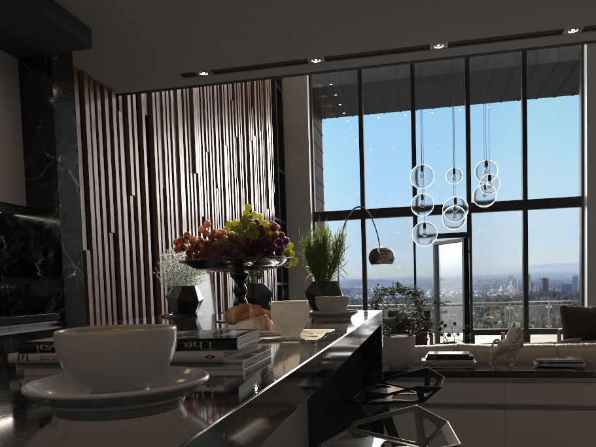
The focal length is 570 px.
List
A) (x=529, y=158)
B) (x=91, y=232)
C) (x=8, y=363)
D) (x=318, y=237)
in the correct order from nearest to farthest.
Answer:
(x=8, y=363) → (x=318, y=237) → (x=91, y=232) → (x=529, y=158)

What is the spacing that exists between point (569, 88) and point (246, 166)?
550 centimetres

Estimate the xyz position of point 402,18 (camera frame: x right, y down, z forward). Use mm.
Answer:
(552, -1061, 3248)

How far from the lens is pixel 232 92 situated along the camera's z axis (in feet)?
22.6

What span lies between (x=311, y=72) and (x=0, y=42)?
1.81 meters

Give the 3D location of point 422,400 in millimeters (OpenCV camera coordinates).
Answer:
(352, 496, 1563)

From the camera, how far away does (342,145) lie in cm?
1007

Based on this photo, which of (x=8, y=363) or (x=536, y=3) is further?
(x=536, y=3)

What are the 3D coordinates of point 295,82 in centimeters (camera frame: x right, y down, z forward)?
(-4, -230, 1007)

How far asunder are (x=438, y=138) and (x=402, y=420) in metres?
6.97

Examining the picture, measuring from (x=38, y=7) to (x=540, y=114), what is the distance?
27.4 ft

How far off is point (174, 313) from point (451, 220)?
12.8 ft

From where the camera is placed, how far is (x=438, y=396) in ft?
11.4

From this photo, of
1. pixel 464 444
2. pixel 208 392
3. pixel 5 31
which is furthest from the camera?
pixel 464 444

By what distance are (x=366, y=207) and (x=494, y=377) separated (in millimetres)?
6580

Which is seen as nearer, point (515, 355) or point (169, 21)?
point (169, 21)

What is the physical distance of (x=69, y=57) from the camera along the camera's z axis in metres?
3.46

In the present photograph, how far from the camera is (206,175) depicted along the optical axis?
5830 millimetres

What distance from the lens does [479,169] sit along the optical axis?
5.77 metres

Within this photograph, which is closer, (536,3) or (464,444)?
(536,3)

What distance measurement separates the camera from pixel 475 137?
961 centimetres

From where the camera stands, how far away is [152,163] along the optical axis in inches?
184

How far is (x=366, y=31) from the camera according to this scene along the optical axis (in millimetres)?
3380
